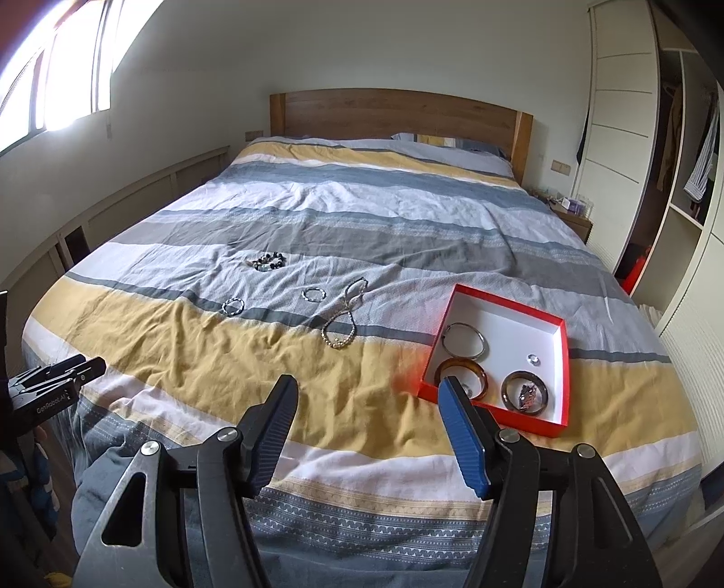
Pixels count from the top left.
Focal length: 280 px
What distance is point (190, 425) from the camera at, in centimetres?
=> 25.5cm
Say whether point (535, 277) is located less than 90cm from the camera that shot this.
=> yes
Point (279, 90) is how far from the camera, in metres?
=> 1.515m
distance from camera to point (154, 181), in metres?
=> 1.231m
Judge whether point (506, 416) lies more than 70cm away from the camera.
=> no
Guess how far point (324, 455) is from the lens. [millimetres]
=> 269mm
